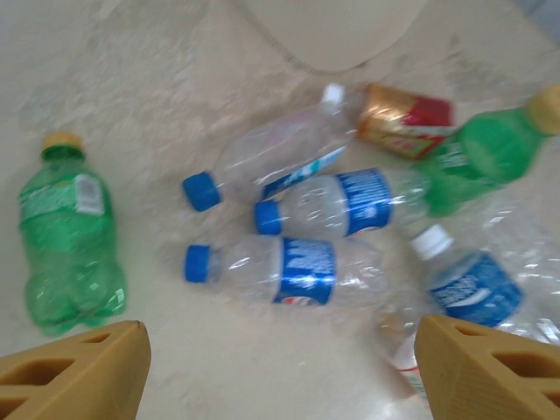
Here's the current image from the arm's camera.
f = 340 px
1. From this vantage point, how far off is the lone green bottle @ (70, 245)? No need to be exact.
Roughly 23 cm.
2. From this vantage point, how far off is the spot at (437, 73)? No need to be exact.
Roughly 43 cm.
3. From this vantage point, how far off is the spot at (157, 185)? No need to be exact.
Roughly 31 cm.
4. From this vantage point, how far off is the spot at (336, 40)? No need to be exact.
Roughly 35 cm.
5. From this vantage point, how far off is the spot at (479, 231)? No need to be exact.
Roughly 31 cm.
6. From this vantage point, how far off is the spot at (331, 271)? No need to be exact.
Roughly 26 cm.
